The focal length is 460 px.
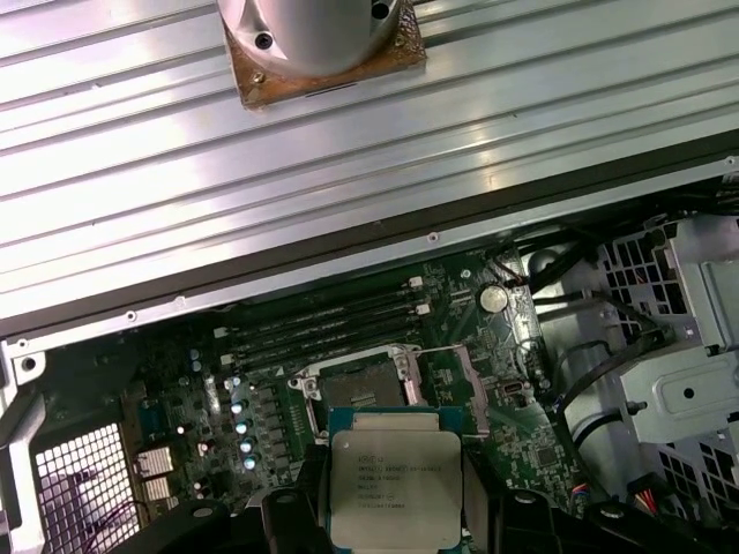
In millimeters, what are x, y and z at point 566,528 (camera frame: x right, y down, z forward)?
(42, 52, 96)

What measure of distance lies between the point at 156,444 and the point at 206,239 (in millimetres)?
162

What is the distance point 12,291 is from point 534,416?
43.1 centimetres

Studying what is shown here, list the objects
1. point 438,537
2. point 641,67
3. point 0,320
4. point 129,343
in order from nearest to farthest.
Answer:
point 438,537
point 0,320
point 129,343
point 641,67

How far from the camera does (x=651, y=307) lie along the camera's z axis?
305 millimetres

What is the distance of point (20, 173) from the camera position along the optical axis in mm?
378

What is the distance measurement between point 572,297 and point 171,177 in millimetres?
342

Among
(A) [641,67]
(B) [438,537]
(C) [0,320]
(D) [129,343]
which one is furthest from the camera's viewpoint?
(A) [641,67]

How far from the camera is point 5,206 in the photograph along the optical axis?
378mm

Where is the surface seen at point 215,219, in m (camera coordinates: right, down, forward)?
(-0.128, -0.052, 0.378)

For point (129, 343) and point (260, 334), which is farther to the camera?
point (260, 334)

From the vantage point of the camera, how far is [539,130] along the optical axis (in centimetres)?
37.8

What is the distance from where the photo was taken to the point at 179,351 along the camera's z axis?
34.6cm

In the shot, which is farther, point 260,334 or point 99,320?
point 260,334

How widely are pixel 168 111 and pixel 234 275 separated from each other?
25.9 cm

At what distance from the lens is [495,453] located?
1.109 feet

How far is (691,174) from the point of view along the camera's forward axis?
0.20 m

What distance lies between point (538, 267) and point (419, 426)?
0.805ft

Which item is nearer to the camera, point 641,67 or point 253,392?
point 253,392

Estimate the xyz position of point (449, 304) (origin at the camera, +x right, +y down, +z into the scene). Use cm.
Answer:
(6.0, 1.6, 34.7)

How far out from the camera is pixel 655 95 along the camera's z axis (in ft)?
1.23

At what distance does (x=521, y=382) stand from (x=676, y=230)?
14.4cm

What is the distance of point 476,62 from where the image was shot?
0.39 meters
